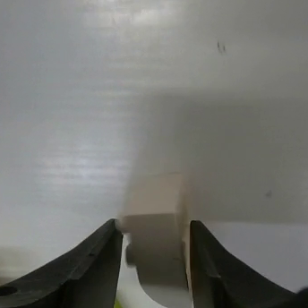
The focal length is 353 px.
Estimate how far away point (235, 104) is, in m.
0.133
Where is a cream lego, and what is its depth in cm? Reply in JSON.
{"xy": [158, 244], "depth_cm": 13.0}
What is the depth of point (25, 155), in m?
0.152
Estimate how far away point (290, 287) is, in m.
0.170
